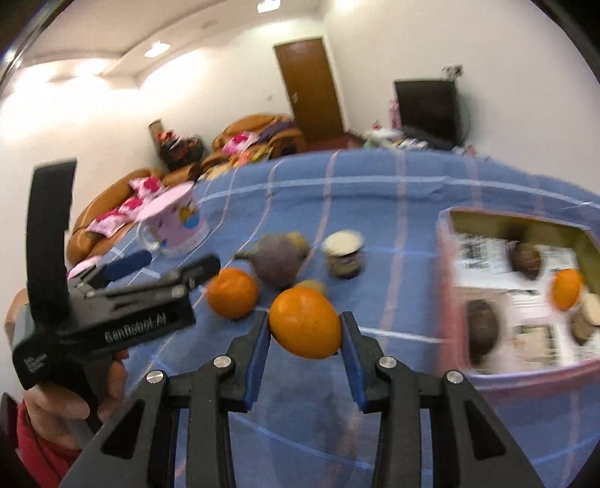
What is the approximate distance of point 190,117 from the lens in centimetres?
330.9

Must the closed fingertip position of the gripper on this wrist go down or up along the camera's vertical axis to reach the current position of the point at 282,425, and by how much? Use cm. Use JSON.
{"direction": "down", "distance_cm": 6.9}

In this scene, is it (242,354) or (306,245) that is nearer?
(242,354)

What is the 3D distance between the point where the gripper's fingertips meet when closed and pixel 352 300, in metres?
0.070

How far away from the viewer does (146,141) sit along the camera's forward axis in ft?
10.482

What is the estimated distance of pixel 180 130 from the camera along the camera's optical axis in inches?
134.50

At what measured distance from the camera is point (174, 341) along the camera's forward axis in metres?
0.190

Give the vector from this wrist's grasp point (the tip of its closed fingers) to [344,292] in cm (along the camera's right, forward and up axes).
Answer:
(3.5, 6.7, 0.8)

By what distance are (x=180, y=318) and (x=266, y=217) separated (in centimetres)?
22.6

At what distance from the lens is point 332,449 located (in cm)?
10.0

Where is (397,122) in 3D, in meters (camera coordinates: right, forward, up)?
(0.895, 1.762, 1.280)

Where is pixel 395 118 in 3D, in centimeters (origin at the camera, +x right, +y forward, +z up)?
(88.9, 177.0, 134.0)

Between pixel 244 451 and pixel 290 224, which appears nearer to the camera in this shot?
pixel 244 451

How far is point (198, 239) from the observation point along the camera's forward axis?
324 millimetres

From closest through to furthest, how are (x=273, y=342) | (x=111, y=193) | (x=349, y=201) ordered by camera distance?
(x=273, y=342) → (x=349, y=201) → (x=111, y=193)

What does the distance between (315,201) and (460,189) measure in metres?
0.180

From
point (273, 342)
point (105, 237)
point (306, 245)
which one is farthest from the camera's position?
point (105, 237)

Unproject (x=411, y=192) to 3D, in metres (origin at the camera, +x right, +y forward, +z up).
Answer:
(0.122, 0.230, 0.074)

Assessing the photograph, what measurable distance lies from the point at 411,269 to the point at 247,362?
17.0 centimetres

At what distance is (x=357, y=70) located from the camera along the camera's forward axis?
2313 millimetres

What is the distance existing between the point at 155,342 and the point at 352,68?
147.11 inches

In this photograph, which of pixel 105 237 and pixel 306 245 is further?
pixel 105 237

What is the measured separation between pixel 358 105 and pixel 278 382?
377.1 centimetres

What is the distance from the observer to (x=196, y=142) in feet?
11.129

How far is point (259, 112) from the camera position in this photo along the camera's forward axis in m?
3.467

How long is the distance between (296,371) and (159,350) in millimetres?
142

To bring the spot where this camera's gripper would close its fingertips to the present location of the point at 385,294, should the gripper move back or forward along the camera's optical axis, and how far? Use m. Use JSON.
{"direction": "forward", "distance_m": 0.053}
